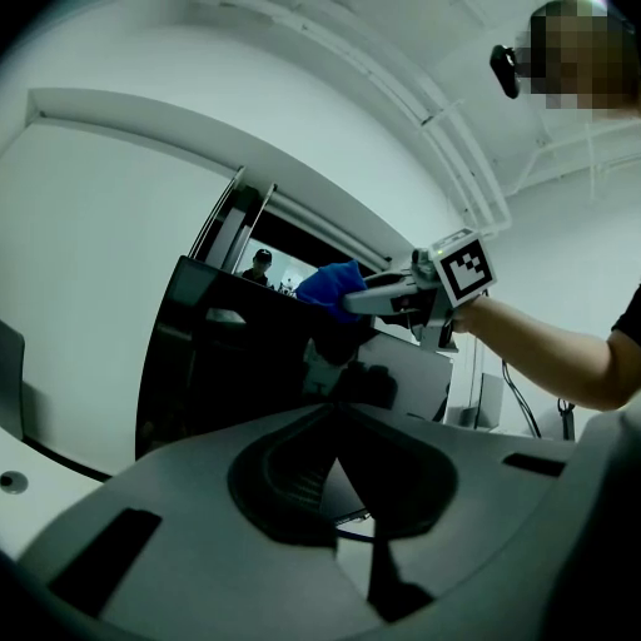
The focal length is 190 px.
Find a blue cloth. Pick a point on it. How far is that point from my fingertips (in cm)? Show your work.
Where the fingertips would meet: at (348, 402), depth ≈ 11.0 cm
Blue cloth: at (326, 288), depth ≈ 25.0 cm
Forward = object depth − fingertip depth = 25.0 − 11.0 = 14.0 cm
Right of the fingertips ≈ -2.0 cm
Down from the fingertips ≈ -8.9 cm
Distance = √(forward² + right² + down²) = √(14.0² + (-2.0)² + (-8.9)²) = 16.7 cm
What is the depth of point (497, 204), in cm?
149.3
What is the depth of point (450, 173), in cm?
120.9
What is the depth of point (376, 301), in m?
0.232
